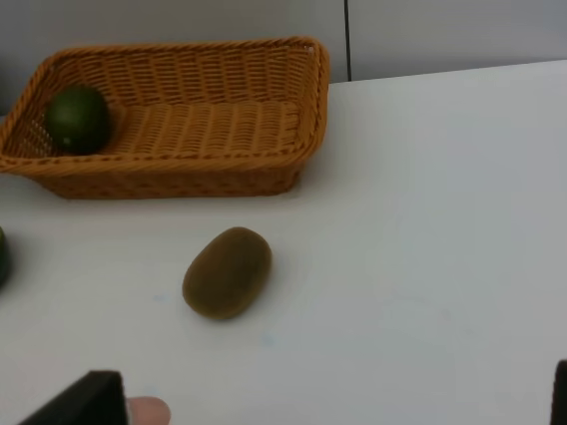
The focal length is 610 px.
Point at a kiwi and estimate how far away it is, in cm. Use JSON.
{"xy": [228, 272], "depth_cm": 45.6}
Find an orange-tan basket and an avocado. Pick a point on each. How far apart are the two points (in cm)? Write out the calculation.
Orange-tan basket: pixel (179, 180), depth ≈ 53.8 cm
Avocado: pixel (78, 118), depth ≈ 58.8 cm
Gap across the image ≈ 12.5 cm
Depth gap = 58.8 - 53.8 = 5.0 cm
Distance = √(gap across the image² + depth gap²) = √(12.5² + 5.0²) = 13.5 cm
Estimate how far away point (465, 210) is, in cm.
52.4
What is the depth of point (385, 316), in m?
0.456
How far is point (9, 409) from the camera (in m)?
0.429
